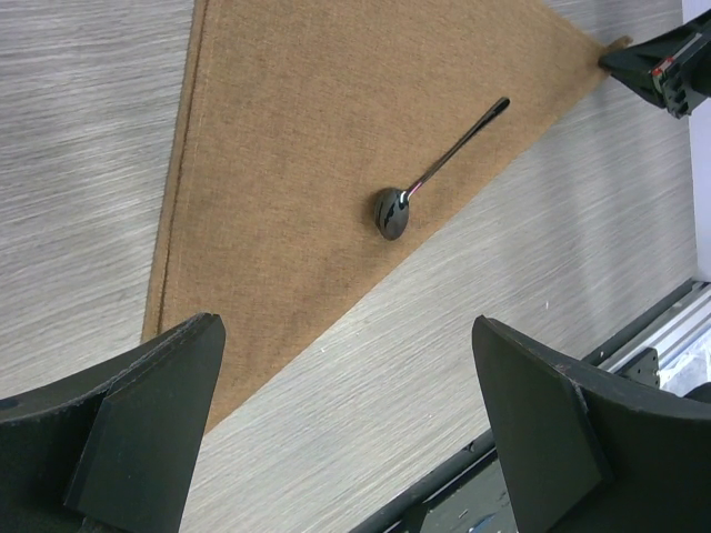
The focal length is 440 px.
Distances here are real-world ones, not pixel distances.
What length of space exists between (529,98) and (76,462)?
0.49 m

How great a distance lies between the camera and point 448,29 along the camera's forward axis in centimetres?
38.9

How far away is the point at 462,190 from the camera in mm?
418

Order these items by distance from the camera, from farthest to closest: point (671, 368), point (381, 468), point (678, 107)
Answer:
point (671, 368)
point (678, 107)
point (381, 468)

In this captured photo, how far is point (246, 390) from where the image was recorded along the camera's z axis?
0.33 metres

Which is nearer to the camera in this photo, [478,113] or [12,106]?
[12,106]

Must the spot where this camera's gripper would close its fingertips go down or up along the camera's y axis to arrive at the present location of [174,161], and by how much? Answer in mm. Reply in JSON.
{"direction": "up", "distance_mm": 90}

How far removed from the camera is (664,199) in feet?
1.99

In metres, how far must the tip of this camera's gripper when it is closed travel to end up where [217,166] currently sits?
0.20

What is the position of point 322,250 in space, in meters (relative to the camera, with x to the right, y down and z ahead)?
(-0.027, -0.015, 0.351)

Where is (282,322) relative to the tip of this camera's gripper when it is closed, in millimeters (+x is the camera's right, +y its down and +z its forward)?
(-54, 24, 191)

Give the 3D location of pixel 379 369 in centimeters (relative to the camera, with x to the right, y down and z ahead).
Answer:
(2.0, 9.0, 39.3)

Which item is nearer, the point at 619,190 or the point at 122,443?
the point at 122,443

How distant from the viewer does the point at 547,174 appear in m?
0.48

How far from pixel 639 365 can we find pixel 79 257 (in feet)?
2.19

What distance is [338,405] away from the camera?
0.38 m

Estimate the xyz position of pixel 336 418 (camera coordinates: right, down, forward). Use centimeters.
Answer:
(-1.8, 12.9, 37.5)

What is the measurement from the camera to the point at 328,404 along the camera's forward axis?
370 mm

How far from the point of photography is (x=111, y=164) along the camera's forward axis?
27.3 cm

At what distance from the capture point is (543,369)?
95mm

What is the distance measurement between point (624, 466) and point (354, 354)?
12.48 inches

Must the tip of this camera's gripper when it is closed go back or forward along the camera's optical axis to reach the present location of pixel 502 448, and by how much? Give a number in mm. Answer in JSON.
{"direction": "back", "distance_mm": 30}

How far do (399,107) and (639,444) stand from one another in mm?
349

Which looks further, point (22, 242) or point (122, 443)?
point (22, 242)

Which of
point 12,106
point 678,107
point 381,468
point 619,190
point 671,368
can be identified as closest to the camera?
point 12,106
